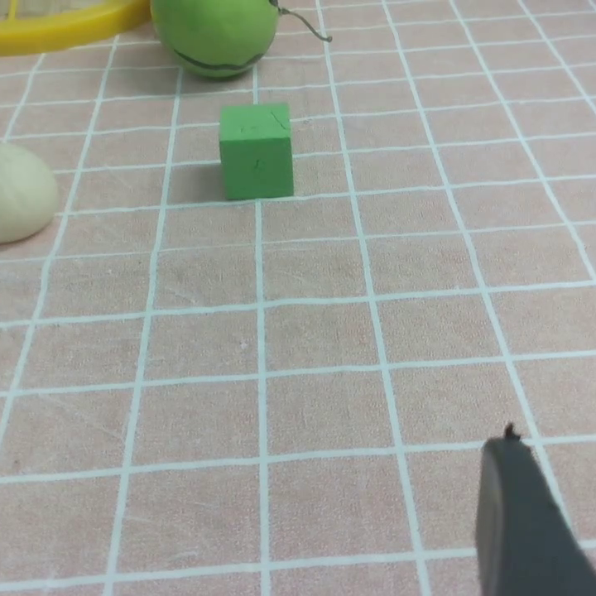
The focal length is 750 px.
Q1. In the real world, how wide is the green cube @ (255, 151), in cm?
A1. Approximately 3.5 centimetres

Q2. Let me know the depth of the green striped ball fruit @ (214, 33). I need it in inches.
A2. Approximately 17.3 inches

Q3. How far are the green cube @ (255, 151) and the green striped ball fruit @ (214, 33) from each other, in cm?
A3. Approximately 11.5 centimetres

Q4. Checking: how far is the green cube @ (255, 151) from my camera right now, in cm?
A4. Approximately 36.6 centimetres

